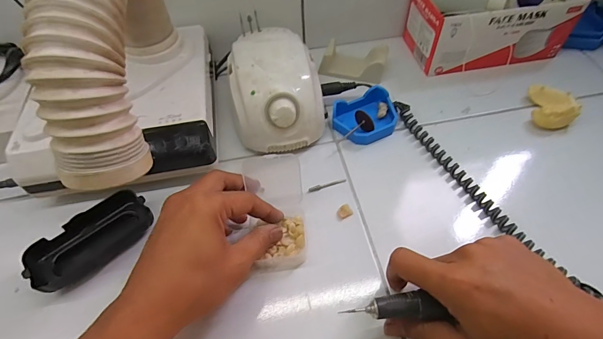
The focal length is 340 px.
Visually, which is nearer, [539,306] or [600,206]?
[539,306]

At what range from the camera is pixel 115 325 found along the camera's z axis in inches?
8.89

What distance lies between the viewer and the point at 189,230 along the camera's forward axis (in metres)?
0.251

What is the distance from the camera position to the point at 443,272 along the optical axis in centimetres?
23.8

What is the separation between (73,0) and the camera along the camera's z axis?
0.739ft

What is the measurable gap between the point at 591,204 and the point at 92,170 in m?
0.661

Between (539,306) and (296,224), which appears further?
(296,224)

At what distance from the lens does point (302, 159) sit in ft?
1.327

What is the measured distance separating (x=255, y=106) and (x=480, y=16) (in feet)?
0.975

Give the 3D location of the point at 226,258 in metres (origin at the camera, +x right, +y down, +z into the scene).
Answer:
(-0.057, 0.068, 0.262)

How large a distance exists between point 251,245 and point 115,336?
0.111 m

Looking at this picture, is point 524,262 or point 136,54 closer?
point 524,262

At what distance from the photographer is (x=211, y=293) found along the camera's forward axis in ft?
0.809

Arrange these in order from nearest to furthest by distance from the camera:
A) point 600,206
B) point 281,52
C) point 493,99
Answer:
point 281,52, point 493,99, point 600,206

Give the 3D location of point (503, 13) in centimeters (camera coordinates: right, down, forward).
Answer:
(25.3, -19.4, 42.8)

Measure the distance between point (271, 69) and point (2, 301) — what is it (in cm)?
35.8

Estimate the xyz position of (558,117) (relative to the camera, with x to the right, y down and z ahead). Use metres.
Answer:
(0.303, -0.062, 0.398)

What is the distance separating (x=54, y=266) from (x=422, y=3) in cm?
52.2

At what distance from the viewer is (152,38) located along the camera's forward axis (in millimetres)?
387

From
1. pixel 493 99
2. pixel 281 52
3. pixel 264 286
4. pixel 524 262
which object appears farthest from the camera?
pixel 493 99

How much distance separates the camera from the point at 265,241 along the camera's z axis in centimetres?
31.1

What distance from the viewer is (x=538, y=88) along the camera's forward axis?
43.5 cm

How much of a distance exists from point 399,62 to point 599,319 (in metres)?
0.407
